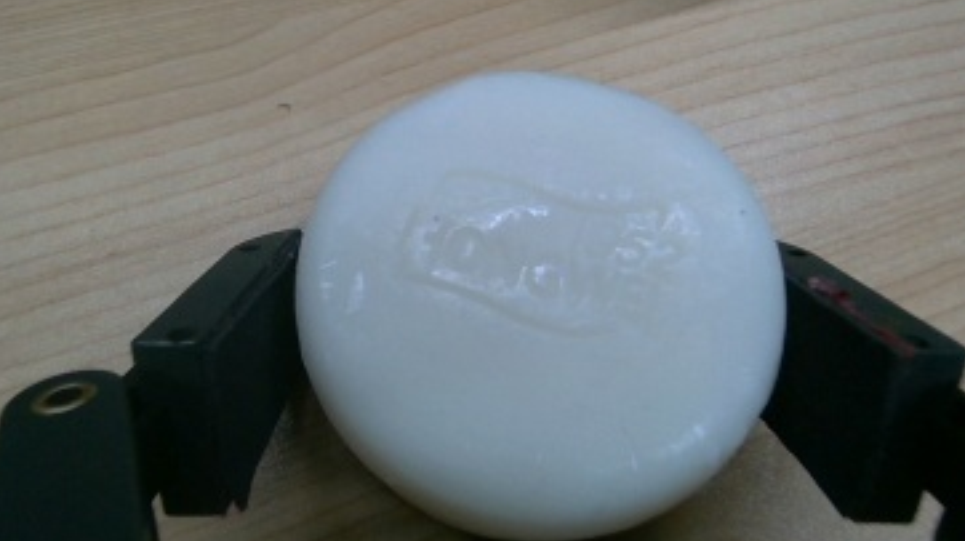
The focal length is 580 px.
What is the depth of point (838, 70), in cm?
12.9
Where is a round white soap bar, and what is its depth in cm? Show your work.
Position in the image: (539, 291)
Edges: (297, 306), (782, 306)
Size in the image = 782 - 297 = 485 px
Real size ≈ 6.1 cm
Distance = focal length * real size / size in the image = 580 * 6.1 / 485 = 7.3 cm
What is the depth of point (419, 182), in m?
0.076
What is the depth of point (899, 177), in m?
0.117
